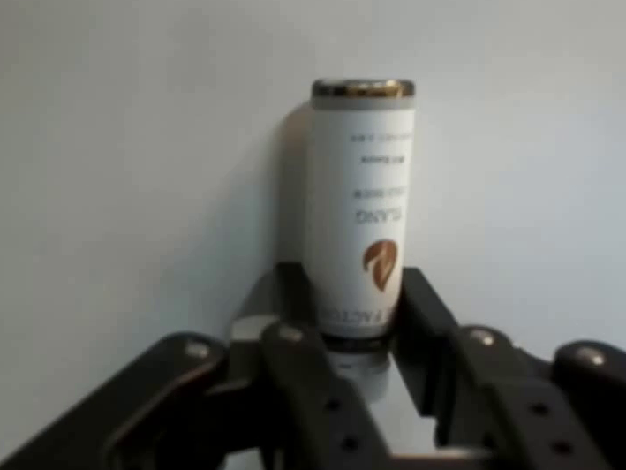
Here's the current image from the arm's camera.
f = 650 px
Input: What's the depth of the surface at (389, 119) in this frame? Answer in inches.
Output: 5.6in
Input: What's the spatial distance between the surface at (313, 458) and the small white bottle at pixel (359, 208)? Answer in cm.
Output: 7.1cm
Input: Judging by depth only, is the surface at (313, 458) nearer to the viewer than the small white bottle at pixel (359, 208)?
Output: Yep
